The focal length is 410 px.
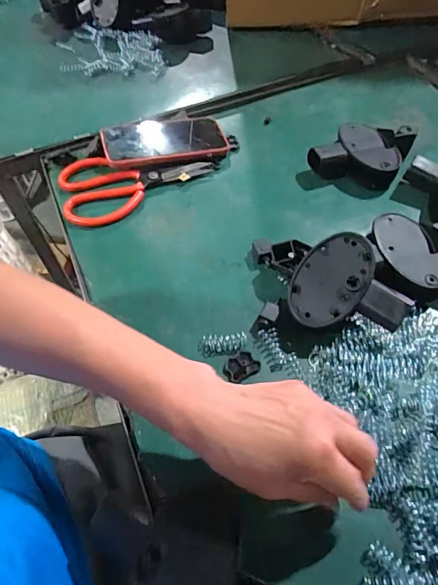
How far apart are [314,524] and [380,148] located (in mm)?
426

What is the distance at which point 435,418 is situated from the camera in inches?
13.86

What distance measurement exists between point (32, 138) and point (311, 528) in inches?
23.32

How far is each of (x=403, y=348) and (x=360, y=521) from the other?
155mm

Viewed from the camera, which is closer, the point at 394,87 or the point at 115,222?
the point at 115,222

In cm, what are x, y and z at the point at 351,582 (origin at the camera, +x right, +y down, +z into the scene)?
(9.5, 20.9, 29.4)

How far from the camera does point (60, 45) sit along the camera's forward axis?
73.3 cm

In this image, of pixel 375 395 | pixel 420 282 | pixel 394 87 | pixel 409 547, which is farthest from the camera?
pixel 394 87

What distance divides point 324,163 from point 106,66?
424 mm

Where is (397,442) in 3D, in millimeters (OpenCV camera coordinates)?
(151, 127, 344)

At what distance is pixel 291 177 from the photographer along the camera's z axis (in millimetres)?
530

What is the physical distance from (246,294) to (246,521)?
0.213 meters

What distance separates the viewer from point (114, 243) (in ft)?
1.542

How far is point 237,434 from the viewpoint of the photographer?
0.829 feet

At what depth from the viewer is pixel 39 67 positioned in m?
0.702

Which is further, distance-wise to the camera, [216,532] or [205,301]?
[205,301]

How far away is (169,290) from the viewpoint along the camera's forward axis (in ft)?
1.397

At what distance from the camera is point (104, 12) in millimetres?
722

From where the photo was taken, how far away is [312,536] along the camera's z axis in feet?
1.020

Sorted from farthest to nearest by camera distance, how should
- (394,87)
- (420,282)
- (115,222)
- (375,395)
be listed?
(394,87) > (115,222) > (420,282) > (375,395)

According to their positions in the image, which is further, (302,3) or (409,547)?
(302,3)

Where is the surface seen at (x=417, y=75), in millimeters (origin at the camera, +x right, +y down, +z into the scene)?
(306, -334, 627)

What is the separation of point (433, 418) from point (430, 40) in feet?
2.158
